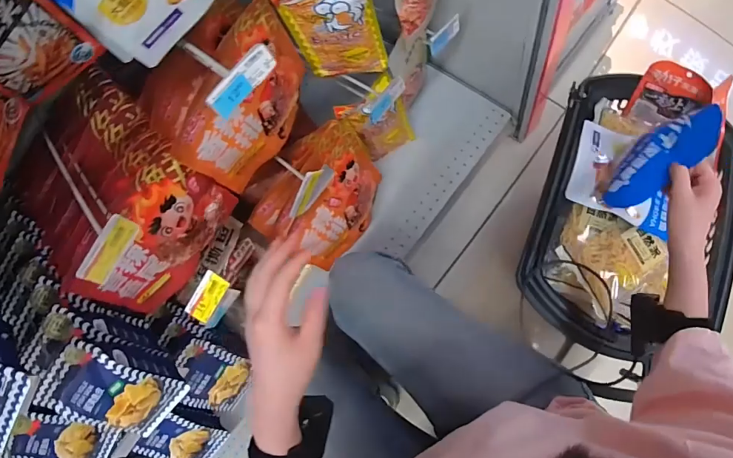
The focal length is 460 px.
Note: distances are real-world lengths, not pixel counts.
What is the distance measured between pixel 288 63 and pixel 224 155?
18.0cm

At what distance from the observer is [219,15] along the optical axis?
0.606 meters

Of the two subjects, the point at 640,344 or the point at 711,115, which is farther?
the point at 640,344

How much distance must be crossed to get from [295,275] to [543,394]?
349 mm

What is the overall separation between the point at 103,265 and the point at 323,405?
0.267 m

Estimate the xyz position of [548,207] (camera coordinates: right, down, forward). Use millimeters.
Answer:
(287, -31, 679)

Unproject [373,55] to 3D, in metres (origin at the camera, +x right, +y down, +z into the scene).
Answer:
(0.007, -0.282, 0.706)

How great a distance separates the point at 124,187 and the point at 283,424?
0.355m

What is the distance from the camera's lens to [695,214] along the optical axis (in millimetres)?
371

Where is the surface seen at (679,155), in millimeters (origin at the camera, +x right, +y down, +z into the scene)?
(332, -73, 398)

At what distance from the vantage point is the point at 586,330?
0.624m

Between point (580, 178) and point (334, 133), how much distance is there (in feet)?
1.434

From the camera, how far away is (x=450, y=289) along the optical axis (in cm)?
106.9

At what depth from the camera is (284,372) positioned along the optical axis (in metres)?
0.356

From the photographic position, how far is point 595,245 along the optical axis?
2.234 ft

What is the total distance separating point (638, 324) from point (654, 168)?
0.171 metres

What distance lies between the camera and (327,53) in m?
0.693

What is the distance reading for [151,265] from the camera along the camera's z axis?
60.3 cm

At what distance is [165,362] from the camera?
2.134ft
